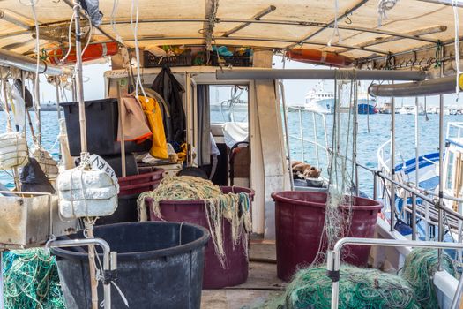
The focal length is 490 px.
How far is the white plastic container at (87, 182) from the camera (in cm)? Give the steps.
Opposite edges: (87, 153), (87, 217)
Actual span ≈ 28.5 cm
Apparent span = 217 - 153 = 64 px
Depth = focal length · actual span / apparent span = 490 · 28.5 / 64 = 218.2 cm
